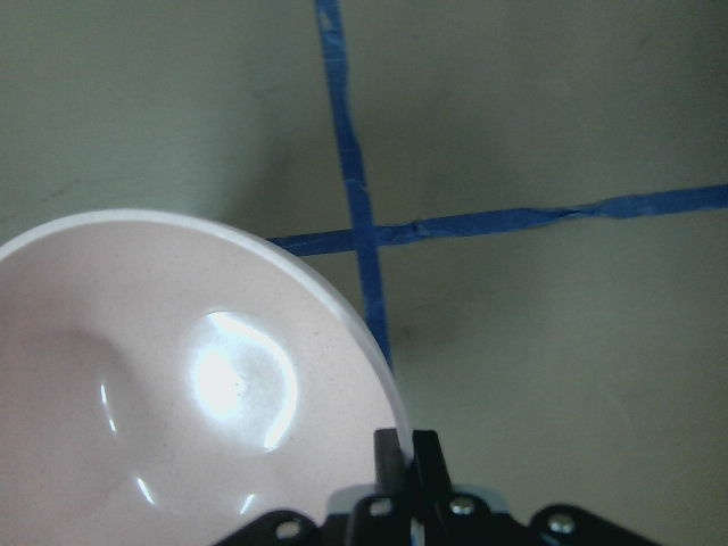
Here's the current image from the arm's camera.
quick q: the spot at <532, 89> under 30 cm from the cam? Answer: Yes.
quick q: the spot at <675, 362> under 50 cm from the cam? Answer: Yes.
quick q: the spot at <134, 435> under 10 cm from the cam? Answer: No.
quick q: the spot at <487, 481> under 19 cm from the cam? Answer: No.
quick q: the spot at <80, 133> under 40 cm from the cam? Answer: Yes.
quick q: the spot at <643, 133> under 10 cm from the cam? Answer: No.
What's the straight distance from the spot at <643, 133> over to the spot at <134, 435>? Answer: 23.7 cm.
